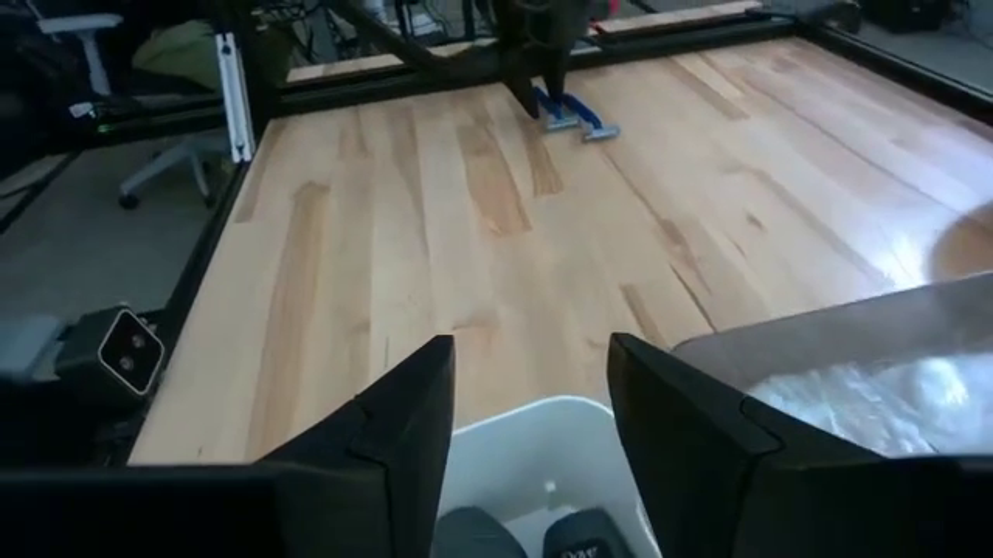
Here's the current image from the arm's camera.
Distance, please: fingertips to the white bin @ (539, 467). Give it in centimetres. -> about 13.1 centimetres
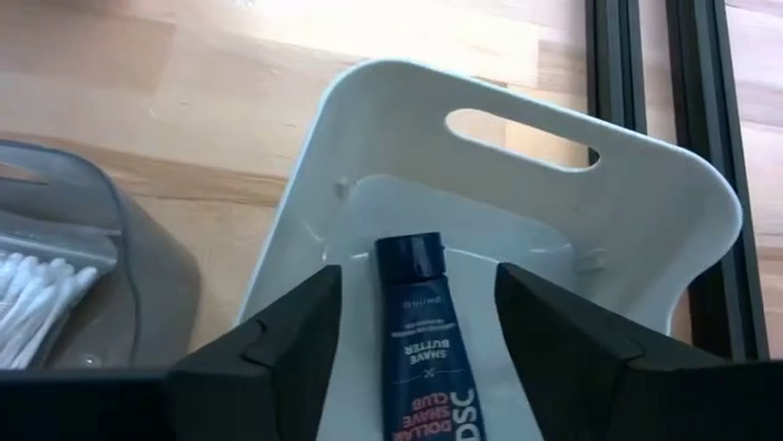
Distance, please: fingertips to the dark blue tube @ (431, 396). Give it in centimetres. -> about 7.2 centimetres
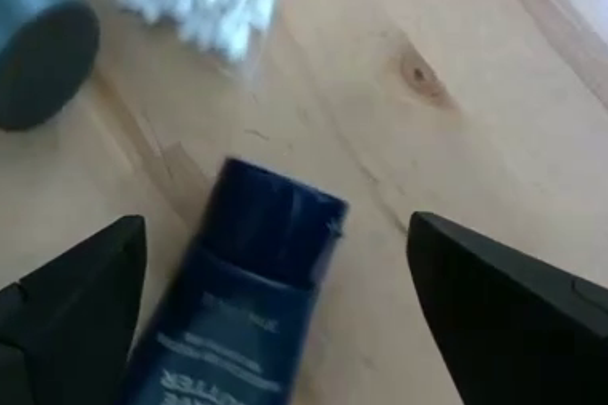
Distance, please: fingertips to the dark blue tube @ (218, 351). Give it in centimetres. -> about 2.6 centimetres
